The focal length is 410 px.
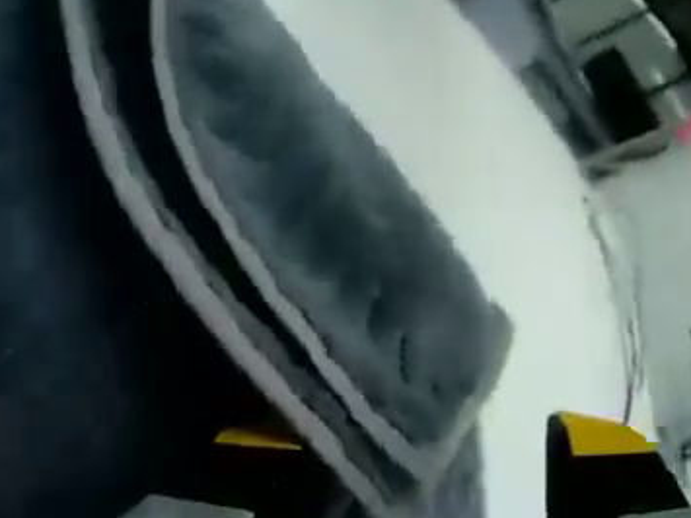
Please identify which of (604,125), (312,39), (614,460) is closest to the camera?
(614,460)

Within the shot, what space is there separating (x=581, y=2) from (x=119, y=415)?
4.82m

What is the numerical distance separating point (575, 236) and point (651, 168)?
7.412 ft

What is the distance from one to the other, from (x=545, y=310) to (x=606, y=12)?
4341mm

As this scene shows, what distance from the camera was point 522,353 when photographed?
0.29 meters

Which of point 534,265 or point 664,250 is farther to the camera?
point 664,250

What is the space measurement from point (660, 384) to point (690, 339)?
12.87 inches

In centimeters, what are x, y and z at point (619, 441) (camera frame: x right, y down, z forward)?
(6.0, 4.4, 7.2)

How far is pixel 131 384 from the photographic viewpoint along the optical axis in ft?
0.33

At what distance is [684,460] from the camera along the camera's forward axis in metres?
1.37

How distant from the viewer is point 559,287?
40.1cm

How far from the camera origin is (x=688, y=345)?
1.78m

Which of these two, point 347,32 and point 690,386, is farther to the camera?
point 690,386

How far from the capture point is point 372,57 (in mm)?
267

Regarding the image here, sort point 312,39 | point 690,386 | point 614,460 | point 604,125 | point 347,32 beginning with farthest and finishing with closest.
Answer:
point 604,125
point 690,386
point 347,32
point 312,39
point 614,460

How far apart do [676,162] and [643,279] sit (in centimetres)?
79.2

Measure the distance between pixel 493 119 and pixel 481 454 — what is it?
34.9 centimetres

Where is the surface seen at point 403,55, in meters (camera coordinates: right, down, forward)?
(0.043, -0.165, 0.305)

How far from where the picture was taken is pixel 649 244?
6.537 ft

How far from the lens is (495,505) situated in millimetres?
204

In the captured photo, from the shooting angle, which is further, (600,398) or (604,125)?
(604,125)

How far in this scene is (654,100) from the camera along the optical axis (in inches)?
101.65

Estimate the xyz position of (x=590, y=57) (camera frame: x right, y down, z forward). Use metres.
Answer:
(2.258, -1.910, 3.057)
